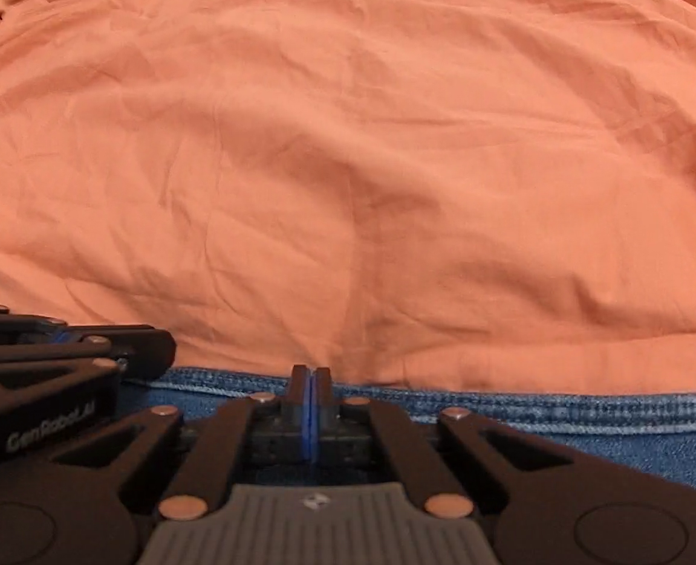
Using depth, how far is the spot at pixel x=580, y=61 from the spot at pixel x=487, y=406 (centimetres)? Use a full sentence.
The 3D distance between the spot at pixel x=580, y=61 and the spot at pixel x=487, y=406 comes to 18.6 centimetres.
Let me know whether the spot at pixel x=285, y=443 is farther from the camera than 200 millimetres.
no
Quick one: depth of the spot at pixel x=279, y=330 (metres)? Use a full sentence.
From where the picture was taken, the spot at pixel x=279, y=330 is about 0.130 metres away.
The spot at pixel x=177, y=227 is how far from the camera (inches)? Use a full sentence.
The range from the camera to the spot at pixel x=177, y=227 is 6.2 inches.
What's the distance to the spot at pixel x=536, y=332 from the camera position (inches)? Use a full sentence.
In this image, the depth of the spot at pixel x=536, y=332 is roughly 4.7 inches.
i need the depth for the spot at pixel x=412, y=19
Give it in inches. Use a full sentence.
The distance from the camera to the spot at pixel x=412, y=19 is 9.3 inches.
